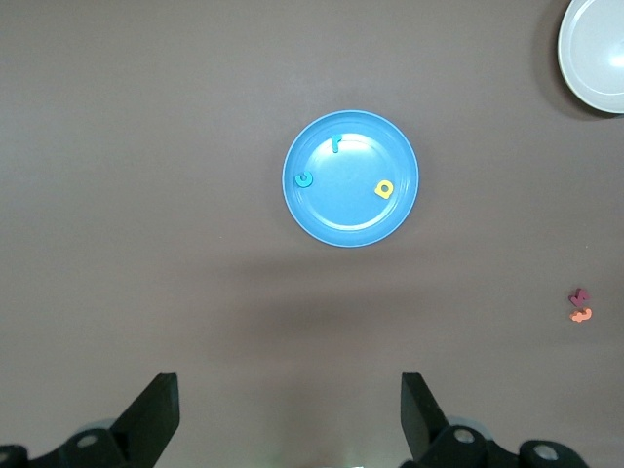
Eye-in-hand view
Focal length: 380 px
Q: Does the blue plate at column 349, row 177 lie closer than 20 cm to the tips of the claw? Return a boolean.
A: false
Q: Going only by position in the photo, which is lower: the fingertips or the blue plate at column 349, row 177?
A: the fingertips
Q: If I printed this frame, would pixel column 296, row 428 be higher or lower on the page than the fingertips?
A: lower
